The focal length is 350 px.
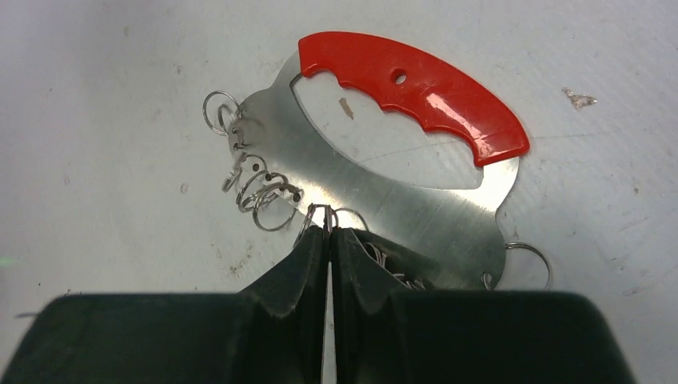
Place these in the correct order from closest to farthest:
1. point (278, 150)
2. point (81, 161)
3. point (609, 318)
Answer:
point (609, 318)
point (278, 150)
point (81, 161)

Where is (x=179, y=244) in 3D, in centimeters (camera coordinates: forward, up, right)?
(20.2, -3.1, -9.2)

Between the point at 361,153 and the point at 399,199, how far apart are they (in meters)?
0.028

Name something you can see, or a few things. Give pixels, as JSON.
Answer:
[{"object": "keyring", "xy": [416, 88]}]

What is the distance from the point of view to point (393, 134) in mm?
152

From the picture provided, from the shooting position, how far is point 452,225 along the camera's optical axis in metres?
0.137

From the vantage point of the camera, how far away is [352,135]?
6.33 inches

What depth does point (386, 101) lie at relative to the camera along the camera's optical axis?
15.3 centimetres

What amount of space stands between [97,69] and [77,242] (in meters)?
0.130

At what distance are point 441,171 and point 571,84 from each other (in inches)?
2.18

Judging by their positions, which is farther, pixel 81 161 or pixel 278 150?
pixel 81 161

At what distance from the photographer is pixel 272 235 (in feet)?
0.572

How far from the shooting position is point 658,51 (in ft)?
0.379

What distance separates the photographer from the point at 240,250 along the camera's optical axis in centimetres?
18.2

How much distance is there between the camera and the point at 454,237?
0.136 metres

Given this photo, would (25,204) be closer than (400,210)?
No

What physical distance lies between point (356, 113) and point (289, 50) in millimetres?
55

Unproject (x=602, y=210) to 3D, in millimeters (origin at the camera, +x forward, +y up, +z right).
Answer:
(117, -6, 91)
